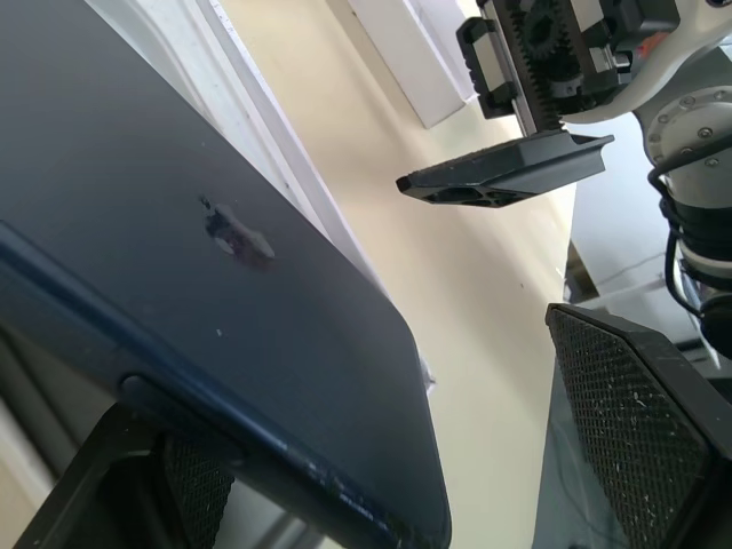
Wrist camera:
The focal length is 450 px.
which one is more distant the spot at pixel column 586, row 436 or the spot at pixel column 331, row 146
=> The spot at pixel column 331, row 146
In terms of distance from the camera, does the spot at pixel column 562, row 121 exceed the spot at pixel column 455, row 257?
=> No
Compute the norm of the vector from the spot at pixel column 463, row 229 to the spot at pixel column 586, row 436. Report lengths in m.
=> Approx. 0.178 m
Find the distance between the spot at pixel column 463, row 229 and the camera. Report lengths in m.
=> Approx. 0.251 m
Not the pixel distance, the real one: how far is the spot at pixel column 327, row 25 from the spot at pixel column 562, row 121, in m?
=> Approx. 0.139 m
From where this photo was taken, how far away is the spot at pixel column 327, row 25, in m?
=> Approx. 0.234 m
